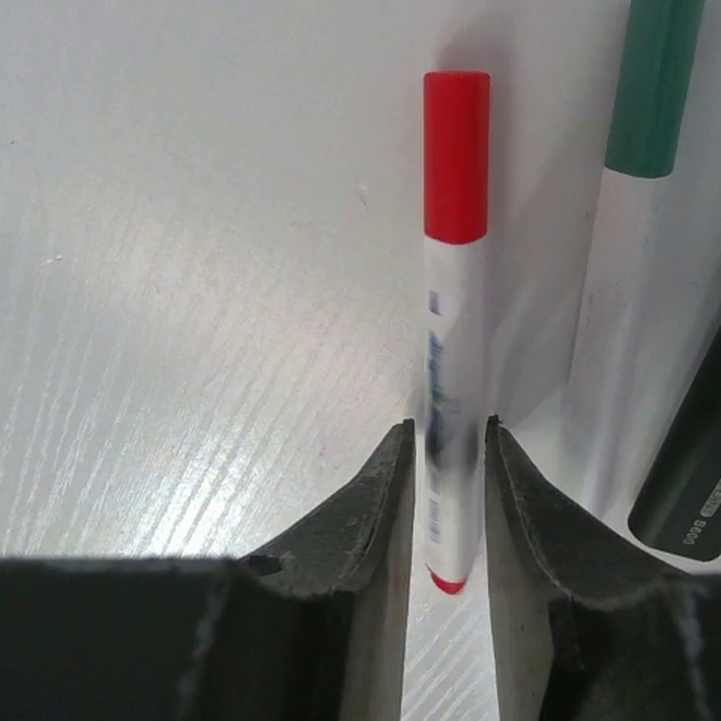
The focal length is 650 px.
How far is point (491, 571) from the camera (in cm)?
13.1
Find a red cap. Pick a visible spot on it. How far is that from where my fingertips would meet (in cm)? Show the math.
Where the fingertips would meet: pixel (450, 434), depth ~ 14.9 cm
Red cap: pixel (458, 89), depth ~ 11.3 cm
Forward = object depth - fingertip depth = 11.3 - 14.9 = -3.6 cm
Right of the fingertips ~ 0.2 cm
Down from the fingertips ~ -6.4 cm
Straight-line distance = sqrt(forward**2 + right**2 + down**2) = sqrt((-3.6)**2 + 0.2**2 + (-6.4)**2) = 7.3 cm
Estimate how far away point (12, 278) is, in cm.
14.9
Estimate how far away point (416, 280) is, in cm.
14.0
